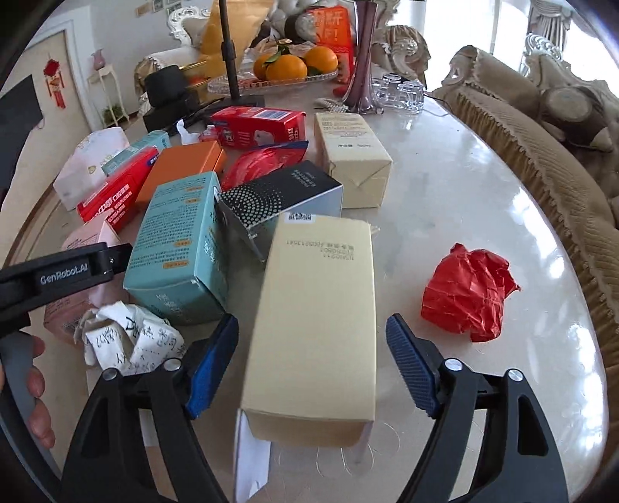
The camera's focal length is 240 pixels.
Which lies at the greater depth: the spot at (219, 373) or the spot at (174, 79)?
spot at (174, 79)
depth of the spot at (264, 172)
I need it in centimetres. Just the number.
16.3
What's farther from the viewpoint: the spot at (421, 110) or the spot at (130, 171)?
spot at (421, 110)
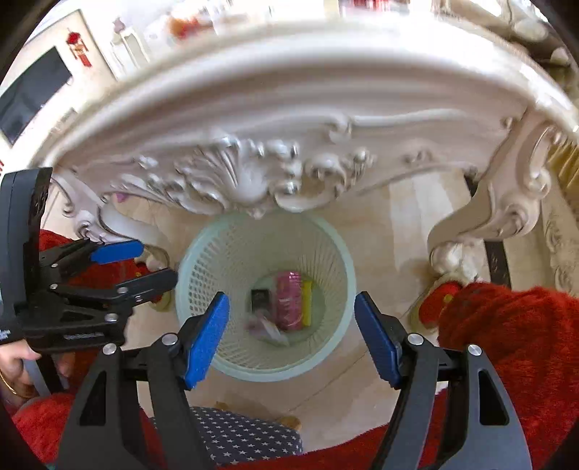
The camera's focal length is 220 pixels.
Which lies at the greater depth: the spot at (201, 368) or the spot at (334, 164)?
spot at (334, 164)
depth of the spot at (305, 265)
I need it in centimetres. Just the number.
43.7
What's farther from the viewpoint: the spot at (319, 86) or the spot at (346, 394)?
spot at (346, 394)
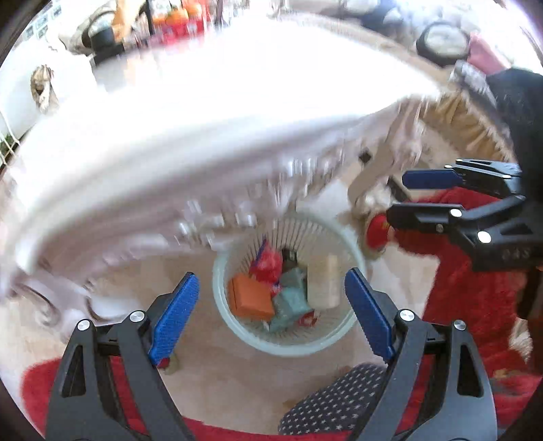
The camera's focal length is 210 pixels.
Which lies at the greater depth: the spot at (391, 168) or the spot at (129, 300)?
spot at (391, 168)
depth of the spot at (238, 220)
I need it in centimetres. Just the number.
24.8
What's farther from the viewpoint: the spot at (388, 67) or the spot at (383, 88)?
spot at (388, 67)
